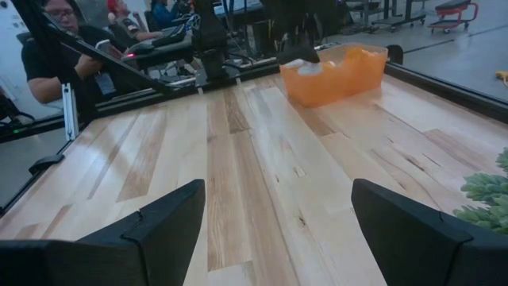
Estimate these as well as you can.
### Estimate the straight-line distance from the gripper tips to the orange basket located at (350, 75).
The fingertips are 43.6 centimetres from the orange basket located at (350, 75).

